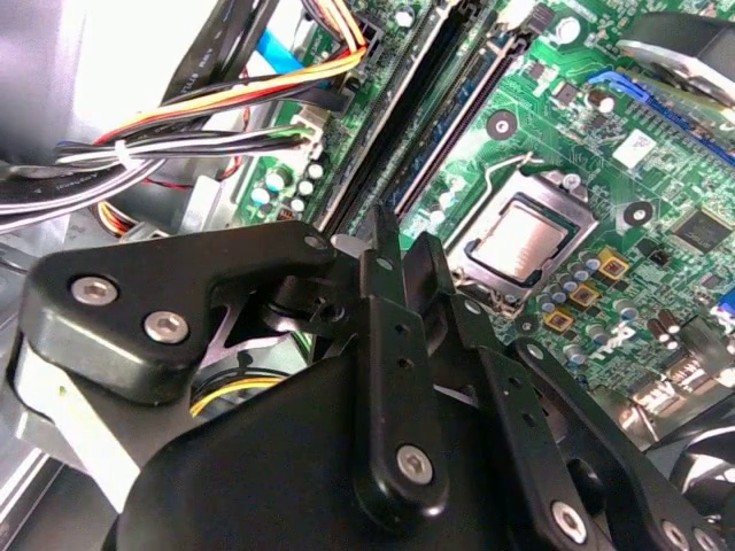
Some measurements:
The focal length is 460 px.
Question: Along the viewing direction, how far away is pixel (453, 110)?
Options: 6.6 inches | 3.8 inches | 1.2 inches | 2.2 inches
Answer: 6.6 inches

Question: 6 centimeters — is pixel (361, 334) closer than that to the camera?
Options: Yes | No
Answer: No

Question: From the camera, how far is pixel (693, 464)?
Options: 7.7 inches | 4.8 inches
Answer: 7.7 inches

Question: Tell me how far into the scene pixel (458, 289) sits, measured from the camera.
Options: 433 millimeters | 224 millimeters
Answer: 224 millimeters

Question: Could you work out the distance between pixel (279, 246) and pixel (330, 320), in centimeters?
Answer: 2.2 centimeters

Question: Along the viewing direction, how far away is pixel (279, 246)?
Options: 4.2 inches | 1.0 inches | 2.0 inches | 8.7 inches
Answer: 4.2 inches

